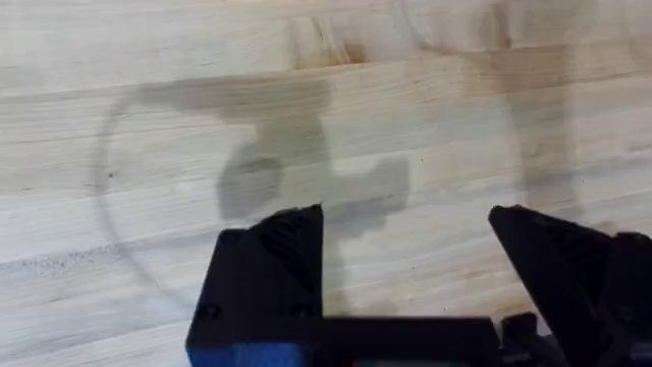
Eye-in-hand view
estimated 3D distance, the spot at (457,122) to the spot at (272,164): 0.20 m.
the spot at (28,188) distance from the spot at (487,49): 0.46 m.
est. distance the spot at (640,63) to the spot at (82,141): 0.61 m.
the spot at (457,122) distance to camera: 0.40 m.
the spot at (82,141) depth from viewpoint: 0.32 m.
